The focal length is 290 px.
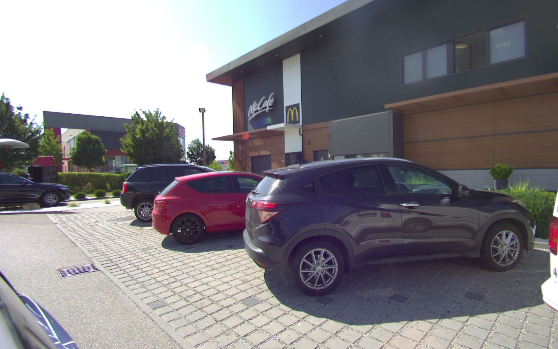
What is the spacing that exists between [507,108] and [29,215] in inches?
735

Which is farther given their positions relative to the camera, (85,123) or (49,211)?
(85,123)

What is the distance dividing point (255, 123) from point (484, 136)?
1487 centimetres

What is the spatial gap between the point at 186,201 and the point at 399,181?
4075 mm

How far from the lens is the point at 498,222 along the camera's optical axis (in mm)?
3739

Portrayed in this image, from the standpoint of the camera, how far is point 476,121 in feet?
39.1

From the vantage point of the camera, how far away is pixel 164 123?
26181 mm

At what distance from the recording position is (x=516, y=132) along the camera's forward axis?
10990mm

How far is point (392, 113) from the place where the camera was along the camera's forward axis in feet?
43.8

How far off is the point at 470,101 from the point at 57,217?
54.6ft

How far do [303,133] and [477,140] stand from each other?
9.53 meters

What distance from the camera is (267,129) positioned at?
62.8ft

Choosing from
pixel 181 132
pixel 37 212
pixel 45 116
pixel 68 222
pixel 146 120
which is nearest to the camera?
pixel 68 222

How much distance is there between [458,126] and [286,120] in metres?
10.4

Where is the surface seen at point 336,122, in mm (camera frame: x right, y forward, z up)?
(3317, 15640, 2661)

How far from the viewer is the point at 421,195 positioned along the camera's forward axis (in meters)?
3.63

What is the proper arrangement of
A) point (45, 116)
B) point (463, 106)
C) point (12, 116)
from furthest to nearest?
point (45, 116), point (12, 116), point (463, 106)

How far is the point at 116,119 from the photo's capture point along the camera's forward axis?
56.6m

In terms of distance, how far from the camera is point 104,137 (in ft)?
181

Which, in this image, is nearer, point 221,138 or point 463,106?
point 463,106

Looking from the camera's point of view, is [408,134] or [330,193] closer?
[330,193]

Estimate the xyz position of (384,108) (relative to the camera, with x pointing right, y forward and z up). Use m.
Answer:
(5.62, 14.91, 3.26)

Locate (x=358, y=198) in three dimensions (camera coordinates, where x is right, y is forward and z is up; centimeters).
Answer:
(100, 346, -29)
